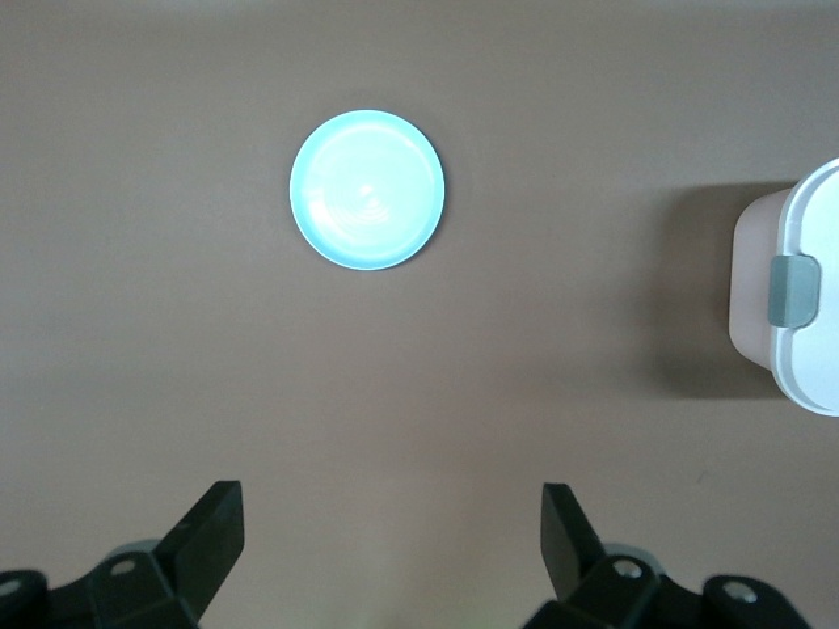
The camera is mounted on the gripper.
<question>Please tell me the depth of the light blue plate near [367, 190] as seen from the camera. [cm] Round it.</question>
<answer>Looks like 61 cm.</answer>
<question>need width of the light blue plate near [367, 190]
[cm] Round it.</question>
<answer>Probably around 19 cm.</answer>
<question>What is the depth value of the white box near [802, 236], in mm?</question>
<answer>Estimated at 445 mm.</answer>
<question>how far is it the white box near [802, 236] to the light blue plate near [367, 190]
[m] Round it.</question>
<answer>Just about 0.44 m.</answer>
